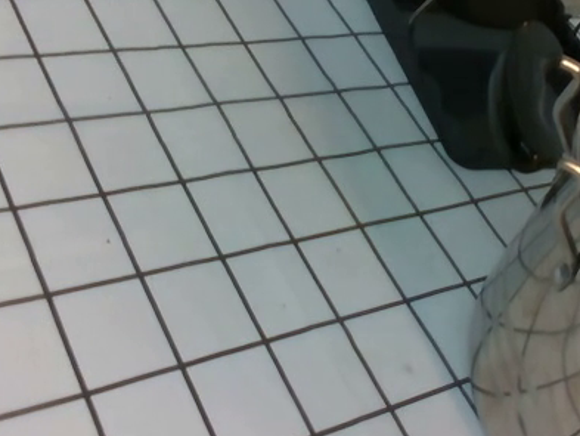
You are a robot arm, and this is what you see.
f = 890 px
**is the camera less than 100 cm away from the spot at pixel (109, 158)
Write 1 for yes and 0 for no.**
1

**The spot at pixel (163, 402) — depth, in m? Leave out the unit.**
0.385

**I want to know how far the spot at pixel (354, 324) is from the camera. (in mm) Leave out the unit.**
439

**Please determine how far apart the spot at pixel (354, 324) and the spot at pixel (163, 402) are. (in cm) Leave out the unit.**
10.4

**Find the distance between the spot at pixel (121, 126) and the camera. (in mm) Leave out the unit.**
479

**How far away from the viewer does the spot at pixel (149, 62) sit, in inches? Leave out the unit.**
20.3

